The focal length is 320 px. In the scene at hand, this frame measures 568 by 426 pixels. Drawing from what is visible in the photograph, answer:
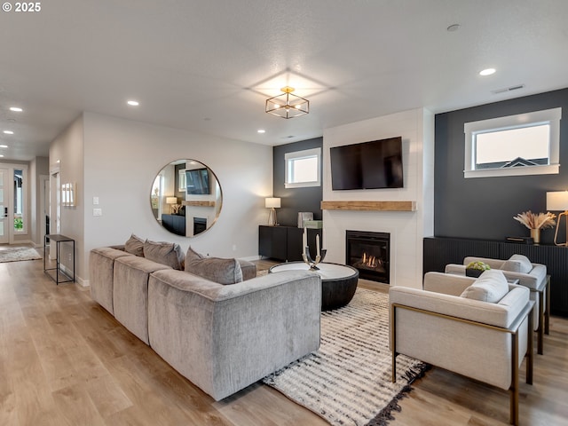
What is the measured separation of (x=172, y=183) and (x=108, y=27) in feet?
11.0

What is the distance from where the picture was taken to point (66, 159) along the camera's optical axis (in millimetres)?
5699

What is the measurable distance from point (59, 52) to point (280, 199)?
4.95 m

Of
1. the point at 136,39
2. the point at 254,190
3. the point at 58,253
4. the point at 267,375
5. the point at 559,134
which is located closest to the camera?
the point at 267,375

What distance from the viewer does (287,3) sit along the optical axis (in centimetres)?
221

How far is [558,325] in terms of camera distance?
11.0 ft

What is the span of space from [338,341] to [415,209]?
8.43 feet

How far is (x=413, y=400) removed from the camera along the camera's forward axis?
2.02 m

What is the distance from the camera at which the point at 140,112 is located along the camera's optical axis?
4691 mm

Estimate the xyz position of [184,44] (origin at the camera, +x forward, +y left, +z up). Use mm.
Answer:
(2766, 874, 1472)

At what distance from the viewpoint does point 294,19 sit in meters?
2.38

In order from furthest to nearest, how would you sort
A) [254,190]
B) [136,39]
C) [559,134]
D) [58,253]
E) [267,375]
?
[254,190], [58,253], [559,134], [136,39], [267,375]

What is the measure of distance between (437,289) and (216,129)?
179 inches

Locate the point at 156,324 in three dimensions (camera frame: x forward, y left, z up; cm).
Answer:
(244, 98, -86)

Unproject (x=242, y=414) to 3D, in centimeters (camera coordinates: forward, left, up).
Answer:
(189, 25, -120)

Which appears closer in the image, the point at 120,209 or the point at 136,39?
the point at 136,39

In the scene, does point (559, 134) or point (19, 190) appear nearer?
point (559, 134)

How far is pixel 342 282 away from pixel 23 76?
4.16m

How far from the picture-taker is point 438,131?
15.8 ft

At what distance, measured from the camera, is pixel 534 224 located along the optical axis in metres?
3.89

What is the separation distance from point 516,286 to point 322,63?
99.3 inches

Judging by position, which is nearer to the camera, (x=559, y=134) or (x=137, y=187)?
(x=559, y=134)

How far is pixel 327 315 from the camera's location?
3.54m
